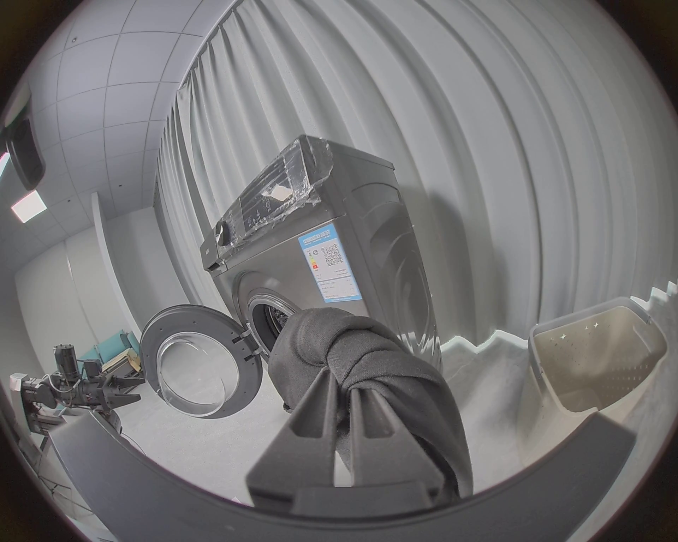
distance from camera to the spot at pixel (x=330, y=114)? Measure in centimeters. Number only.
65.8

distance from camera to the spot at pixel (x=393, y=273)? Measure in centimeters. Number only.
33.3

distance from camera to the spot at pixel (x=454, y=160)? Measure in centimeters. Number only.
50.5

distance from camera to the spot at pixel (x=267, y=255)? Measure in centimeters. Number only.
32.5

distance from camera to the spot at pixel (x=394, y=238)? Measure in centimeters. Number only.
38.1

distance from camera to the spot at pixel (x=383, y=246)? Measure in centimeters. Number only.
31.8

